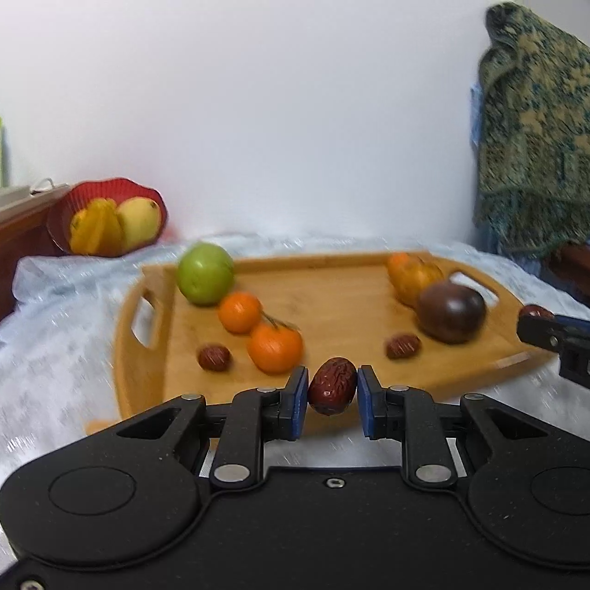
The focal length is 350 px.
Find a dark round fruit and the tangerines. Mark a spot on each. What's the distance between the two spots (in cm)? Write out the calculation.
Dark round fruit: at (451, 311), depth: about 27.7 cm
Tangerines: at (274, 347), depth: about 23.1 cm
Offset in the image plane: about 14.0 cm
Depth offset = 27.7 - 23.1 = 4.6 cm
Total distance = sqrt(offset in the image plane^2 + depth offset^2) = sqrt(14.0^2 + 4.6^2) = 14.7 cm
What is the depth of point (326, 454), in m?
0.190
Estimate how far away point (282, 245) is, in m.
0.555
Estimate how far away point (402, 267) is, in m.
0.351
